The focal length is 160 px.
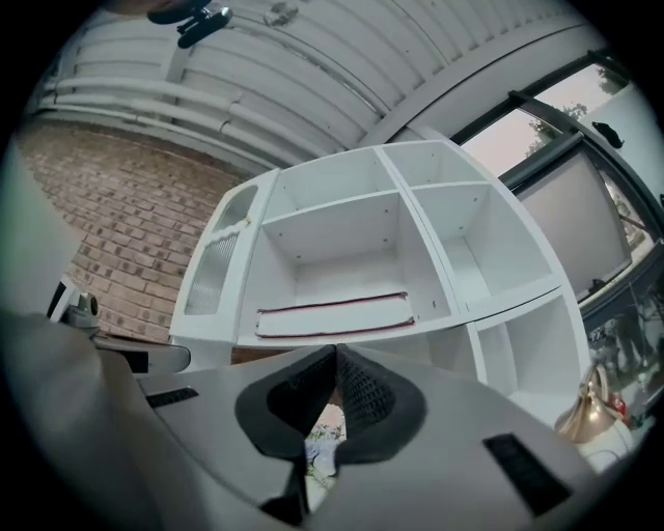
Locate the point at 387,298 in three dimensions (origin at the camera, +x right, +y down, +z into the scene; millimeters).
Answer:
(83, 50, 242)

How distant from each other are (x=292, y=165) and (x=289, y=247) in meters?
0.99

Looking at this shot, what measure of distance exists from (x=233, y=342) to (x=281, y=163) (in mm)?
1380

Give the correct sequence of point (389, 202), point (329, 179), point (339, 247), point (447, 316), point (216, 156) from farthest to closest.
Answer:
point (216, 156), point (329, 179), point (339, 247), point (389, 202), point (447, 316)

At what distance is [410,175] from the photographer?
2.017 feet

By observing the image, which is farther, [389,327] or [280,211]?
[280,211]

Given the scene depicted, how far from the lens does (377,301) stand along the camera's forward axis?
0.799ft

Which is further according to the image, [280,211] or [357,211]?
[280,211]

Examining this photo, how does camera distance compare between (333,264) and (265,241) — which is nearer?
(265,241)

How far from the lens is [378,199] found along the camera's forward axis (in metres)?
0.38

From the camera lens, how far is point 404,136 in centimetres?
107.3

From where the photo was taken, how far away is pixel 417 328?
212 millimetres

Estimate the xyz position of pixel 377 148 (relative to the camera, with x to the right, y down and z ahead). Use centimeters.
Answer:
(16.1, -45.6, 51.7)

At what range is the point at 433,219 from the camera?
446 millimetres

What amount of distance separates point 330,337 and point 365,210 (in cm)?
33.1

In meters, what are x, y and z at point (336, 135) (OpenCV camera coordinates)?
(0.011, -1.305, 1.301)

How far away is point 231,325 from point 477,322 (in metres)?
0.44

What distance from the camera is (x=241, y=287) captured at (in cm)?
31.8

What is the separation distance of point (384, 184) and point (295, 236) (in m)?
0.36

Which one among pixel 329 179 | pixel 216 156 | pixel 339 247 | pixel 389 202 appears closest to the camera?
pixel 389 202

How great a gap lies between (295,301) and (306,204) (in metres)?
0.46

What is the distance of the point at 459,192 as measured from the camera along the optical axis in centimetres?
35.1

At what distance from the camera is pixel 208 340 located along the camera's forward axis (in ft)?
0.88
